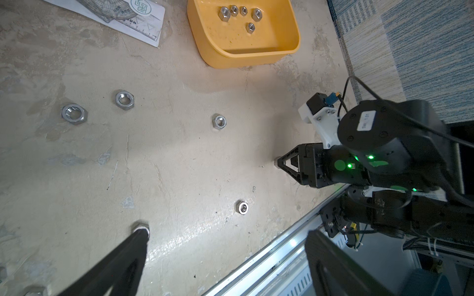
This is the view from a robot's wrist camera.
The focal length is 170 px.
1. is the claw on the left of the small nut at (224, 12)? True or false?
False
2. Would a 60 cm advance of the gripper leave its fingertips short of the spot where they're even with the small nut at (224, 12)? True or false?
False
3. With the yellow storage box at (267, 46) held still, would the gripper need to move right to line up with it? True or false?
True
4. In which vertical direction, as seen in the image, should the gripper move to get farther from the small nut at (224, 12)?
Down
5. After the gripper moves 57 cm in its pointing direction, are the fingertips beyond the point level with the yellow storage box at (267, 46)? True or false?
True
